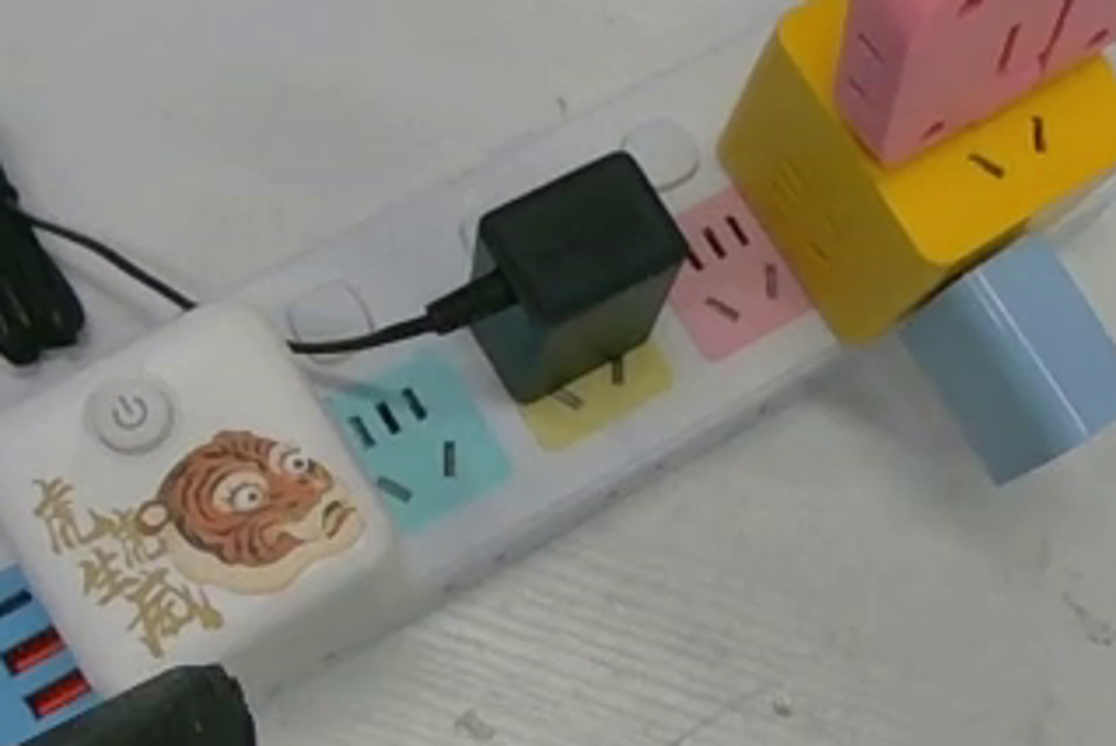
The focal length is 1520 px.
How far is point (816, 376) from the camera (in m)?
0.380
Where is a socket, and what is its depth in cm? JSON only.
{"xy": [425, 446], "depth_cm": 32.8}
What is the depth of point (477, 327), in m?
0.320
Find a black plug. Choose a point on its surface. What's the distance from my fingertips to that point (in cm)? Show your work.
Where the fingertips would meet: pixel (688, 696), depth ≈ 14.9 cm
Black plug: pixel (578, 271), depth ≈ 28.8 cm
Forward = object depth − fingertip depth = 28.8 − 14.9 = 13.9 cm
Right of the fingertips ≈ -2.6 cm
Down from the fingertips ≈ -6.5 cm
Distance = √(forward² + right² + down²) = √(13.9² + (-2.6)² + (-6.5)²) = 15.6 cm
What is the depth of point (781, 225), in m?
0.341
